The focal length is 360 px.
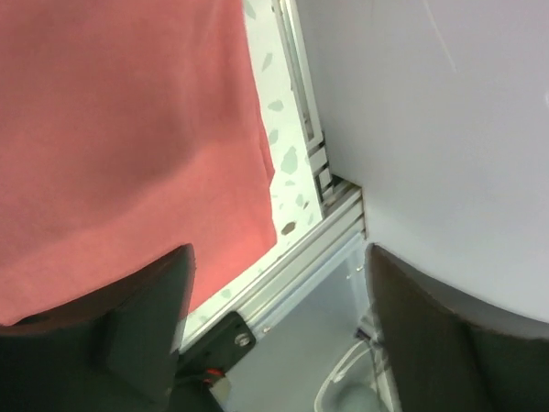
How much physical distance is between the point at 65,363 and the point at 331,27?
31.2 cm

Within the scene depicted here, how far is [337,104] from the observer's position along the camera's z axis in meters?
0.360

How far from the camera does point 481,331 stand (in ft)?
0.206

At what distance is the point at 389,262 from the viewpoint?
118 mm

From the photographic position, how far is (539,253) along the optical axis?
0.291 m

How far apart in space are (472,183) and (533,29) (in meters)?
0.130

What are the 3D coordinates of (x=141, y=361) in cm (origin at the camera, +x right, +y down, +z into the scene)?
(-3.5, 4.1, 9.5)

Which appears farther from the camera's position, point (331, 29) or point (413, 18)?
point (331, 29)

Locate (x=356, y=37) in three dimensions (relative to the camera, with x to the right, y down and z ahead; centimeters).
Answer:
(6.7, -13.8, 29.3)

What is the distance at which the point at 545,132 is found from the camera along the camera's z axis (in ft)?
0.759

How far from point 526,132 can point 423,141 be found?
0.271 ft

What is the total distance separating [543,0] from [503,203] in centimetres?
15.3

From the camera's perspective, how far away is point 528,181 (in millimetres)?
262

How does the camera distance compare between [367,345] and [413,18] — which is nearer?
[413,18]

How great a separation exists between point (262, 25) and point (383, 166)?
186 millimetres

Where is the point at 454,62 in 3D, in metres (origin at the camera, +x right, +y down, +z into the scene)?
(0.125, -0.100, 0.248)

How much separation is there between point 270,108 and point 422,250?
0.813 feet

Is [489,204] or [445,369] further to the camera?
[489,204]

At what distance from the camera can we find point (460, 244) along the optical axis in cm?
36.1

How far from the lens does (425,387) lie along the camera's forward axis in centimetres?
8.6

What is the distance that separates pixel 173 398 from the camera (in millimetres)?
332

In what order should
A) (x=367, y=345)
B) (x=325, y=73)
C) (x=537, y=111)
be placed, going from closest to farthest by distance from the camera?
(x=537, y=111) → (x=325, y=73) → (x=367, y=345)

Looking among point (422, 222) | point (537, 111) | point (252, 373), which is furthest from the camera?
point (252, 373)
